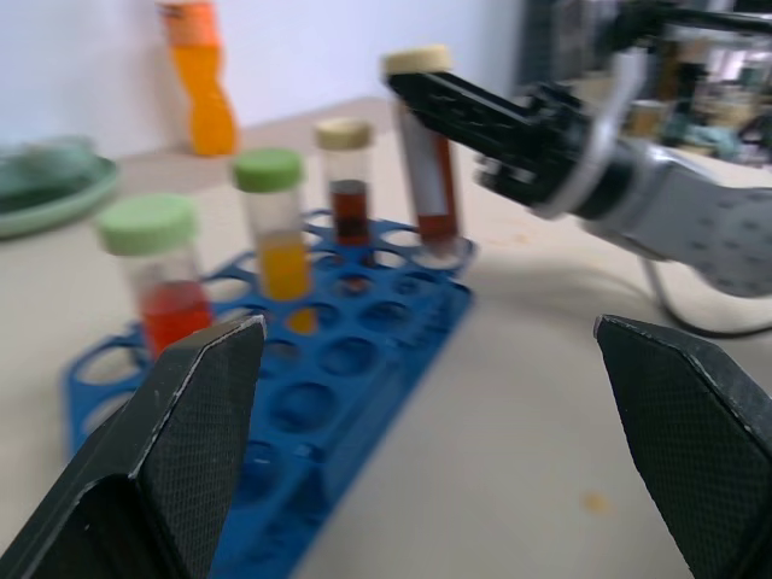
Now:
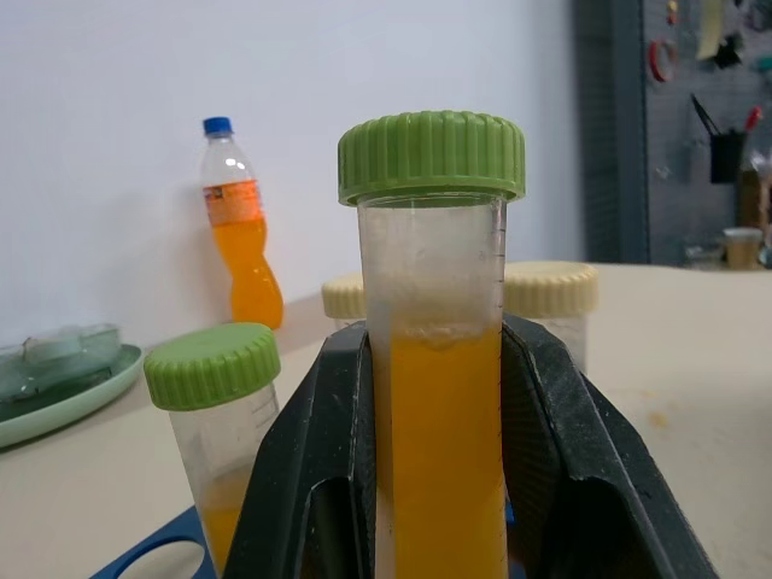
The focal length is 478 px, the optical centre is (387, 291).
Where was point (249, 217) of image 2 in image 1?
[207, 42]
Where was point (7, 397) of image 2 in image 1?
[7, 195]
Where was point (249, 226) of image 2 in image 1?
[208, 51]
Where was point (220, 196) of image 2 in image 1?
[179, 16]
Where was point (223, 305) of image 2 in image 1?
[179, 126]
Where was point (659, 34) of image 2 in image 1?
out of view
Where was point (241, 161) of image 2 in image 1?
out of view
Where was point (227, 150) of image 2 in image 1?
out of view
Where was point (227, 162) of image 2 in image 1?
out of view
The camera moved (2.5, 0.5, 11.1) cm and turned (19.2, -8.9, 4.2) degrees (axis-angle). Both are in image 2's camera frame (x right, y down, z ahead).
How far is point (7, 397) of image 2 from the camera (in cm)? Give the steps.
In image 1: (7, 195)
Lens distortion: too large to triangulate
Depth ≈ 38.7 cm
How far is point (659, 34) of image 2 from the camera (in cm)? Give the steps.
In image 1: out of view, so can't triangulate
Depth ≈ 103.9 cm
